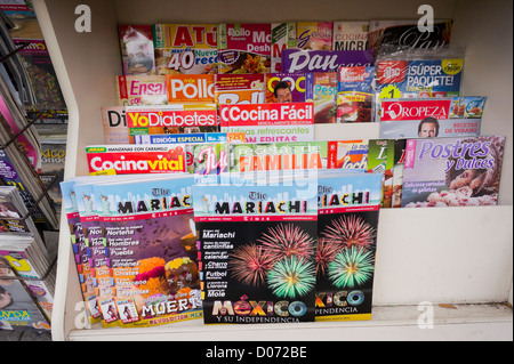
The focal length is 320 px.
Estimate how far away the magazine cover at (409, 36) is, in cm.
121.2
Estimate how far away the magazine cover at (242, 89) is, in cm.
115.1
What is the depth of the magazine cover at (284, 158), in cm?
95.4
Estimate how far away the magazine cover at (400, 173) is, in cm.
97.9
